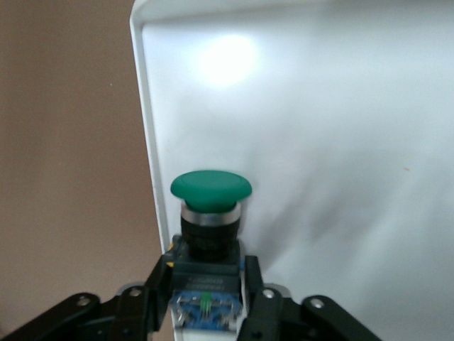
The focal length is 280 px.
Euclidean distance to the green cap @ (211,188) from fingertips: 5.5 centimeters
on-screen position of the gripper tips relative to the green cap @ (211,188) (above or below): below
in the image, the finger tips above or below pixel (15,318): above
